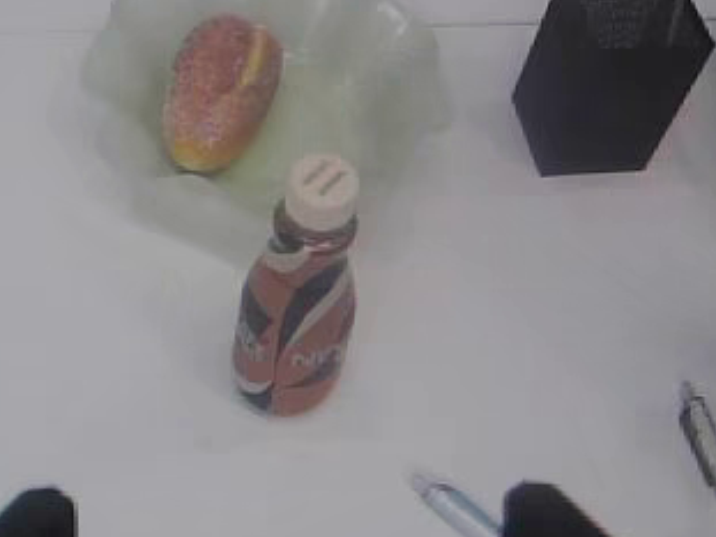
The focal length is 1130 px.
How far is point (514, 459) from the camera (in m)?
0.597
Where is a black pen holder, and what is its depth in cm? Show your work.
Location: (618, 58)
Endpoints: (536, 41), (681, 100)
Span in the image = √((681 − 536)² + (100 − 41)²) = 157 px
Physical span ≈ 9.2 cm
Depth = focal length × physical span ÷ span in the image = 1130 × 9.2 ÷ 157 = 66.2 cm
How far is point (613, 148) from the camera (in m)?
0.701
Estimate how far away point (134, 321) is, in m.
0.625
